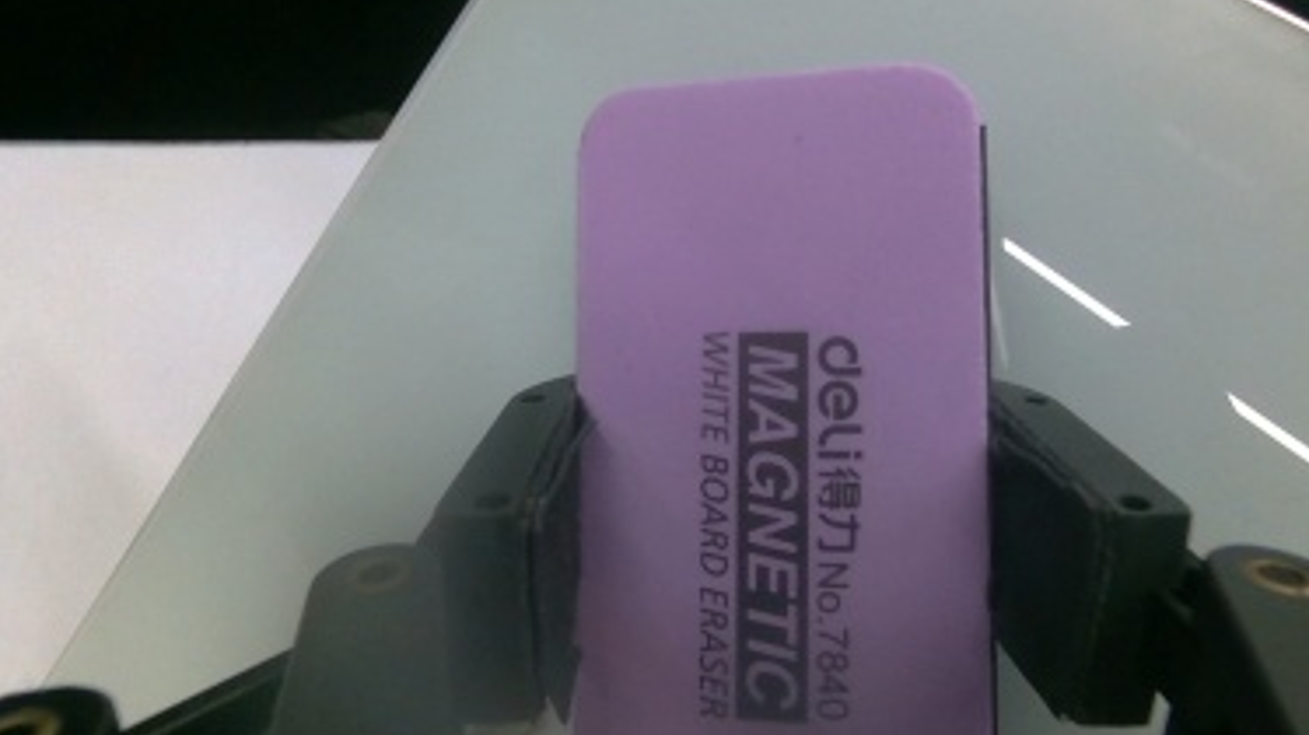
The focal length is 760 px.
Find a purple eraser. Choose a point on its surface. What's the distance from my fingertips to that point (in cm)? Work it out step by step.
Where the fingertips would meet: at (765, 432), depth: about 11.2 cm
Purple eraser: at (785, 621), depth: about 8.5 cm
Forward = object depth - fingertip depth = 8.5 - 11.2 = -2.7 cm
Right of the fingertips: about 0.0 cm
Down from the fingertips: about 1.9 cm
Distance = sqrt(forward^2 + right^2 + down^2) = sqrt((-2.7)^2 + 0.0^2 + 1.9^2) = 3.3 cm
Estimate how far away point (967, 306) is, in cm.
8.2
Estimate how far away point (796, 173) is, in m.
0.09
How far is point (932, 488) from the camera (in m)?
0.08
